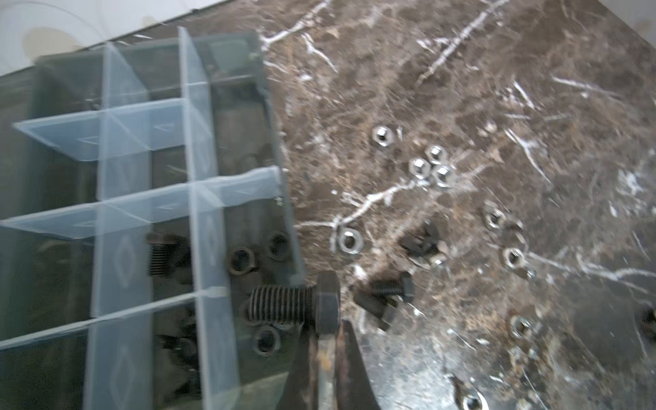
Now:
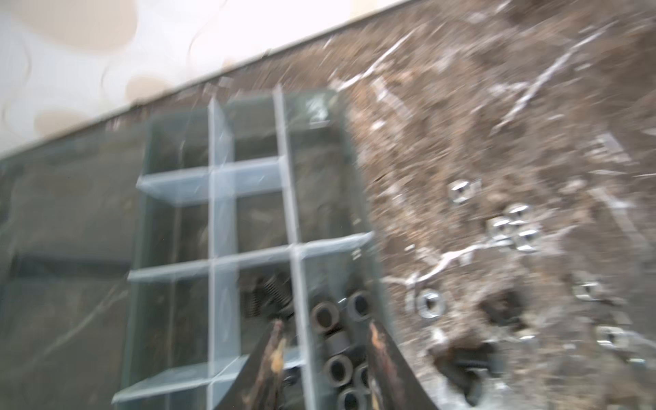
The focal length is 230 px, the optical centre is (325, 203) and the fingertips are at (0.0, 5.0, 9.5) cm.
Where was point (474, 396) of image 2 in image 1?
[385, 319]
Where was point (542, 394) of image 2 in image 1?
[453, 315]
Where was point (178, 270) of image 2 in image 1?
[63, 214]
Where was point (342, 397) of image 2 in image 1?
[257, 335]
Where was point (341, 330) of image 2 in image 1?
[258, 270]
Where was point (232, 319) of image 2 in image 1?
[135, 271]
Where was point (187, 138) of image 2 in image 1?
[96, 92]
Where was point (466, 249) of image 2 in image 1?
[387, 191]
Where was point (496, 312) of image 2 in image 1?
[414, 244]
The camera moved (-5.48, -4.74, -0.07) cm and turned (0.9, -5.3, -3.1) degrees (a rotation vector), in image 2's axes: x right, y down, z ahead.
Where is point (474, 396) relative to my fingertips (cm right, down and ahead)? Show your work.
Same point in image 1: (385, 319)
Lens distortion: small
With the camera's turn undone = (385, 319) rotated by (-0.9, 5.3, 3.1) degrees = (402, 331)
Disparity in x = 402 − 474 = -72 px
Pixels from centre = 402 − 325 = 77 px
Depth = (focal length × move right − pixels from centre × move ahead) / disparity = (230 × (-5.48) − 77 × (-0.07)) / (-72) = (-1260.4 − (-5.39)) / (-72) = -1255.01 / (-72) = 17.4 cm
Right of the camera ≈ 11.3 cm
Down from the camera ≈ 13.7 cm
From the fingertips = (right, down, depth) − fingertips = (11.3, 13.7, 17.4) − (0.0, 5.0, 9.5) = (11.3, 8.7, 7.9) cm
Between the fingers? no
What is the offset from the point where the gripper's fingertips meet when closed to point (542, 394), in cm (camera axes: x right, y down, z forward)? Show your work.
Same point in image 1: (453, 315)
Lens distortion: small
With the camera's turn undone = (453, 315) rotated by (-0.9, 5.3, 3.1) degrees = (477, 334)
Disparity in x = 477 − 542 = -65 px
Pixels from centre = 477 − 325 = 152 px
Depth = (focal length × move right − pixels from centre × move ahead) / disparity = (230 × (-5.48) − 152 × (-0.07)) / (-65) = (-1260.4 − (-10.64)) / (-65) = -1249.76 / (-65) = 19.2 cm
Right of the camera ≈ 18.2 cm
Down from the camera ≈ 15.0 cm
From the fingertips = (right, down, depth) − fingertips = (18.2, 15.0, 19.2) − (0.0, 5.0, 9.5) = (18.2, 10.0, 9.7) cm
Between the fingers? no
